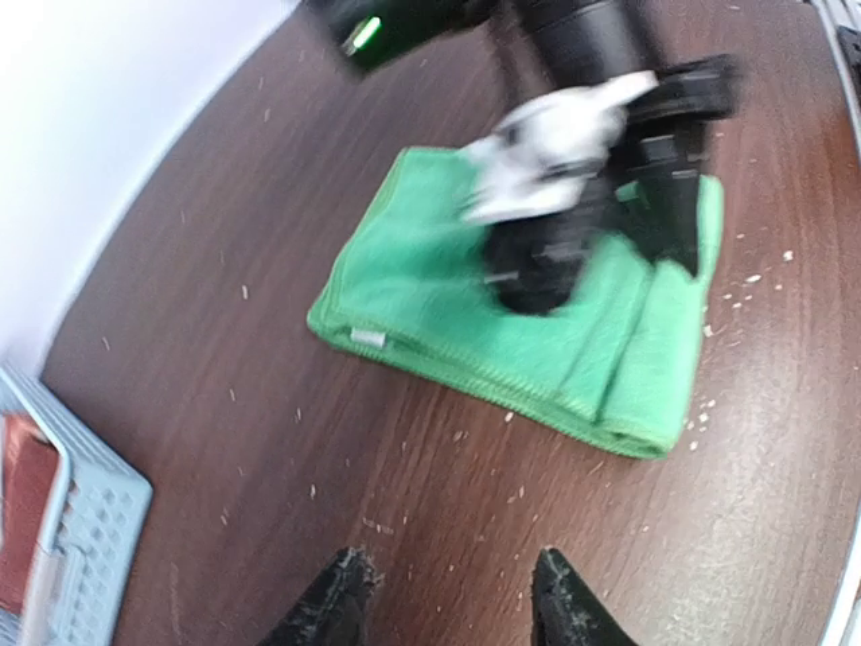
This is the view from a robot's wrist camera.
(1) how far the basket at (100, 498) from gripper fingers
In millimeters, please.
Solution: Measured from the fingertips, the basket at (100, 498) is 261 mm away.
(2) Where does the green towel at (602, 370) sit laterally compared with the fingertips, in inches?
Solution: The side-to-side move that centers the gripper on the green towel at (602, 370) is 2.8 in to the right.
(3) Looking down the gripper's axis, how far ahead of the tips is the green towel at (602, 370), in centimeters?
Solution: Measured along the approach axis, the fingertips are short of the green towel at (602, 370) by 11.2 cm.
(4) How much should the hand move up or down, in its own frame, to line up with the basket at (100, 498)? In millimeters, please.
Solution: In gripper coordinates, the vertical correction needed to align with the basket at (100, 498) is 100 mm down.
